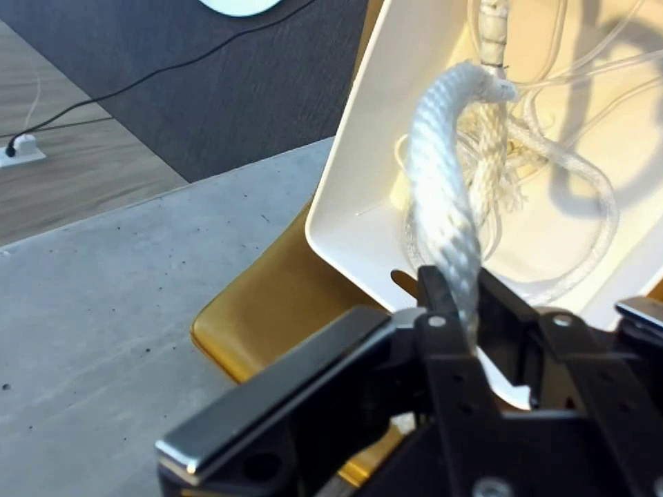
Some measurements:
Out of the surface at (168, 56) and the bin seen at (363, 190), closest to the camera is the bin seen at (363, 190).
The camera is separated from the surface at (196, 338) by 52.1 cm.
A straight line from the surface at (558, 256) to the bin seen at (363, 190) would be 23.2 cm long.
The depth of the surface at (84, 460) is 53.3 cm.
In this image, the depth of the surface at (309, 197) is roughly 103.2 cm.
